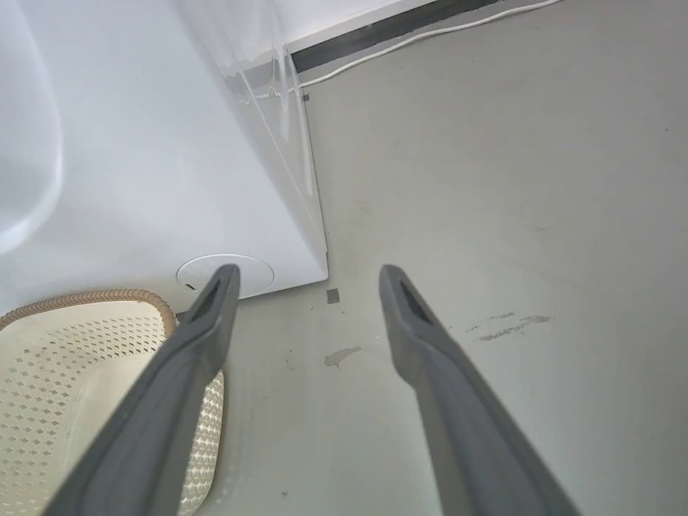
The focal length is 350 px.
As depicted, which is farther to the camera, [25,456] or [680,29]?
[680,29]

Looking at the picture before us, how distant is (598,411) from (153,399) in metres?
0.416

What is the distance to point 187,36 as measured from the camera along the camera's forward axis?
0.181 m

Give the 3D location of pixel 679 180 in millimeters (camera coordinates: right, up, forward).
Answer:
(397, 92, 449)

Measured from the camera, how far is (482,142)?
54.4 centimetres

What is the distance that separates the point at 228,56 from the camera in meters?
0.229

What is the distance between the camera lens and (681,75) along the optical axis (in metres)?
0.524

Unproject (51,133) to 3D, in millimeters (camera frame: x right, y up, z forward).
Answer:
(-208, 89, 222)

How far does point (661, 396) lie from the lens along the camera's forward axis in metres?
0.348

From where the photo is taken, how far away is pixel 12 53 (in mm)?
179

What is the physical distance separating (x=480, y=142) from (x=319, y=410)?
0.438m

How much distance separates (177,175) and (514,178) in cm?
43.5

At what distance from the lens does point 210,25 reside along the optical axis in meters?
0.203

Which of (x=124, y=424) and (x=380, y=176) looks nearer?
(x=124, y=424)

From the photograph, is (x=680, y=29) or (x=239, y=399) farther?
(x=680, y=29)

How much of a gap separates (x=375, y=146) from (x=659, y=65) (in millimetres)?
422

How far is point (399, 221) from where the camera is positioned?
20.02 inches
